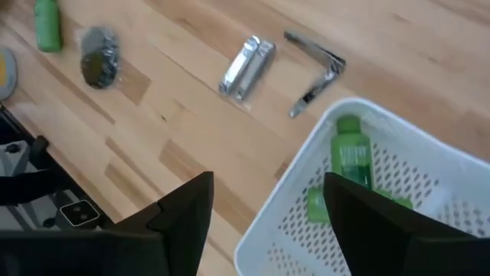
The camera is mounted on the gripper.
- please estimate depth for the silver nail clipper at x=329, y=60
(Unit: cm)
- 27.6 centimeters
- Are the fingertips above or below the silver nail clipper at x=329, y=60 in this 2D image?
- below
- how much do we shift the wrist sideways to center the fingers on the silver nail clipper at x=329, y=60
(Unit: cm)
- 8.2 centimeters to the right
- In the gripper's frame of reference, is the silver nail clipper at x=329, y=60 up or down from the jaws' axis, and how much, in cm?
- 4.1 centimeters up
